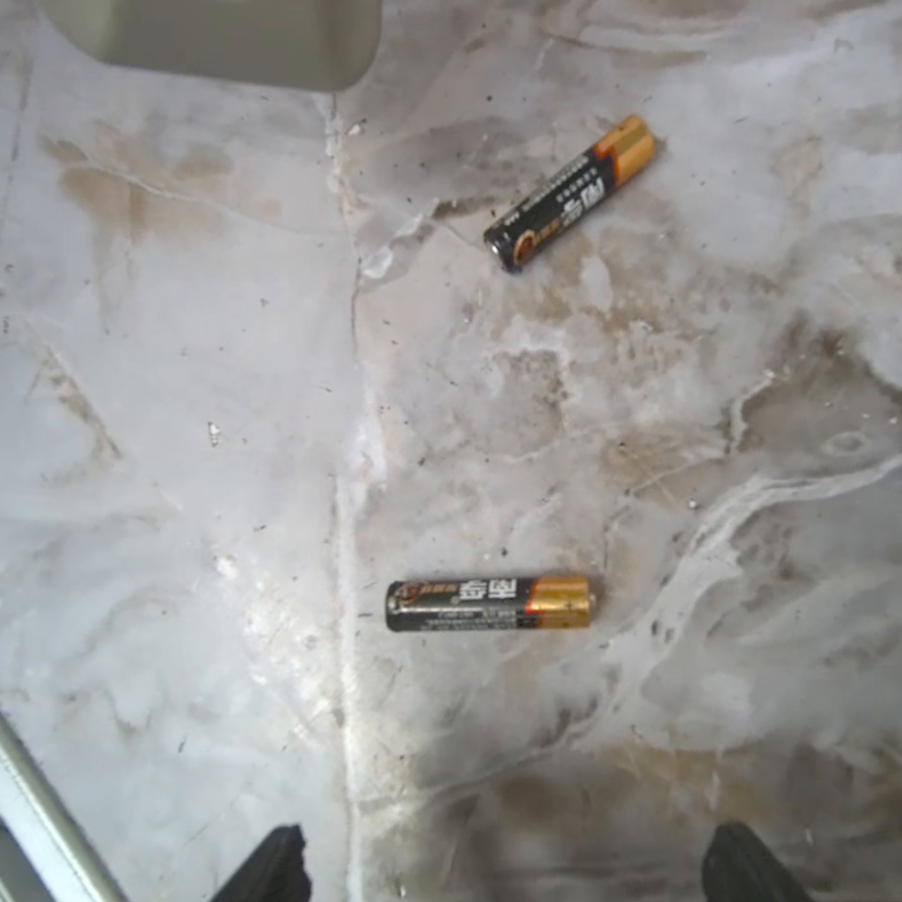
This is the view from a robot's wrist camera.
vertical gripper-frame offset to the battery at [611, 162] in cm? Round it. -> up 9 cm
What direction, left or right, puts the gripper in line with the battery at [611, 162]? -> right
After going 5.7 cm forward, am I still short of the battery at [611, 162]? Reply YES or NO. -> YES
